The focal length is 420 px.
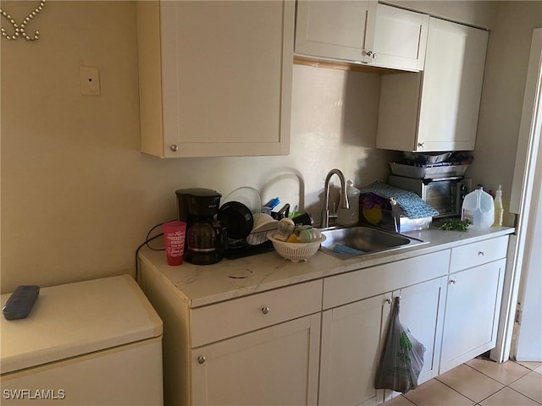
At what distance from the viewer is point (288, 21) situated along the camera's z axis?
171 cm

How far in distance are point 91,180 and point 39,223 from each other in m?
0.26

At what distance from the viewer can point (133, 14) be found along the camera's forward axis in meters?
1.71

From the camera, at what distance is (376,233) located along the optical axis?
2387mm

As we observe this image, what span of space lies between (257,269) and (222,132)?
564 millimetres

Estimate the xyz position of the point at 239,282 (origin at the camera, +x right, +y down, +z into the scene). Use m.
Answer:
(-0.12, 0.30, 1.55)

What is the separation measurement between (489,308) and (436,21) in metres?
1.72

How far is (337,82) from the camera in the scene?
7.79 ft

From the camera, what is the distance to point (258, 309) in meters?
1.57

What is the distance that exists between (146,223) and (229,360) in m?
0.73

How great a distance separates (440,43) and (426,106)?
35 centimetres

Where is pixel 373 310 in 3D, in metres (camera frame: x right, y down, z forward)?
(0.48, 0.51, 1.97)

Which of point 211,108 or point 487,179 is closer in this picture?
point 211,108

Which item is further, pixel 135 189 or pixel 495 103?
pixel 495 103

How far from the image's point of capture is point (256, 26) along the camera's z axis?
164cm

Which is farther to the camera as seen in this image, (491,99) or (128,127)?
(491,99)

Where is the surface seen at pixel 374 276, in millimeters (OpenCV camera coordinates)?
(472, 333, 1911)

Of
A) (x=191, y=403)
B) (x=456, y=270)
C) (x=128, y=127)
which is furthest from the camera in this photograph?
(x=456, y=270)

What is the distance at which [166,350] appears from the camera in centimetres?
169

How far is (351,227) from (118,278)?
128 centimetres

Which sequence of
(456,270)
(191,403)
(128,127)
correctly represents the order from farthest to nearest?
(456,270) > (128,127) > (191,403)

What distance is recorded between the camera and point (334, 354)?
6.16 ft

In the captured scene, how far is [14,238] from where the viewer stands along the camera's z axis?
1.62 metres
